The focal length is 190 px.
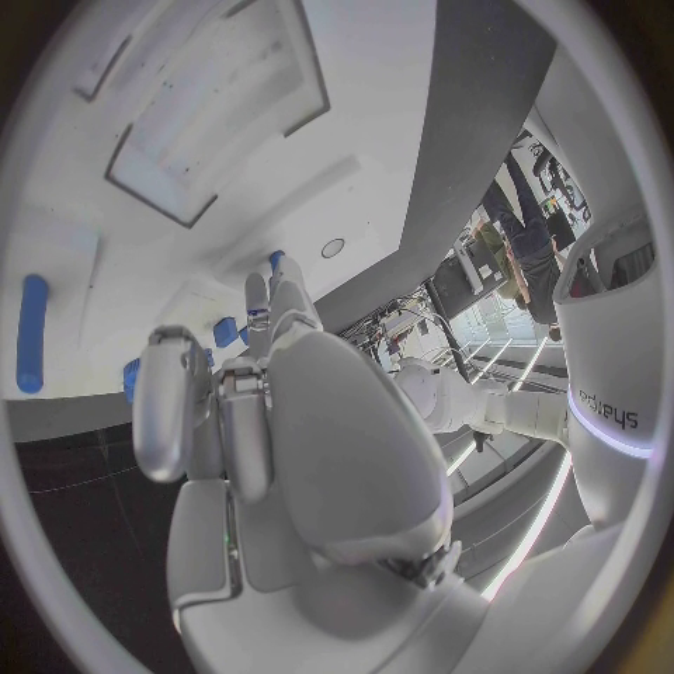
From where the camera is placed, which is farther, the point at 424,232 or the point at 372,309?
the point at 372,309

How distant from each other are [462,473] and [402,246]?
411.3 cm

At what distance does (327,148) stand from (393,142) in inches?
1.86

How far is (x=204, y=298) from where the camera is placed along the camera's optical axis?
12.9 centimetres

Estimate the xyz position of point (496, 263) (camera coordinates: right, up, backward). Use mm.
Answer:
(1173, 418, -1004)

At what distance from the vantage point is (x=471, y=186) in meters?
0.178

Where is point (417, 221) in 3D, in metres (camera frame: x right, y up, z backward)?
(0.109, 0.116, -0.207)

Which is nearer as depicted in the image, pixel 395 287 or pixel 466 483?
pixel 395 287

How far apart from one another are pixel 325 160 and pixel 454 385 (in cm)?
38.2

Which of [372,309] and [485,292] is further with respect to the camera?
[485,292]

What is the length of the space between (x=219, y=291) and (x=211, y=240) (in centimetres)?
4.6

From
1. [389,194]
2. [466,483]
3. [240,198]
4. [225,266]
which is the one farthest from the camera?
[466,483]

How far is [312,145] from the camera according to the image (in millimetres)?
75

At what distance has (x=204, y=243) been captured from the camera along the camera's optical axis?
0.092 metres

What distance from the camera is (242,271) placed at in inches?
5.05

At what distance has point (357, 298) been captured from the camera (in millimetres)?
384

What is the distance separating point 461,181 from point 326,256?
0.585ft

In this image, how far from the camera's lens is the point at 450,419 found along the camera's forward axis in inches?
12.41

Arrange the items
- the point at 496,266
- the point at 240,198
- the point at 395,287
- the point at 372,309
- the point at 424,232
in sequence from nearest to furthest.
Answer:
1. the point at 240,198
2. the point at 424,232
3. the point at 395,287
4. the point at 372,309
5. the point at 496,266

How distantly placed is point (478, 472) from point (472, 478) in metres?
0.147

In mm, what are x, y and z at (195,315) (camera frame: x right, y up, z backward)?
(-116, 15, -139)

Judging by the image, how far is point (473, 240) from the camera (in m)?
1.113

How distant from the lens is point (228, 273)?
4.81 inches
